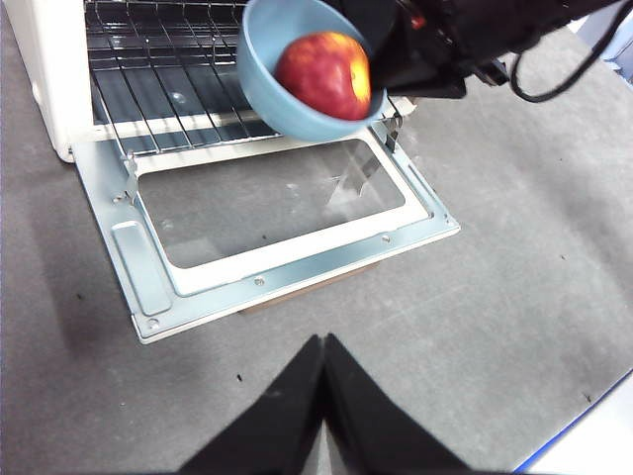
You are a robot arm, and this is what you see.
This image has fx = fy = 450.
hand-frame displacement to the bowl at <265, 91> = Left 0.04m; up 0.06m; forward 0.24m
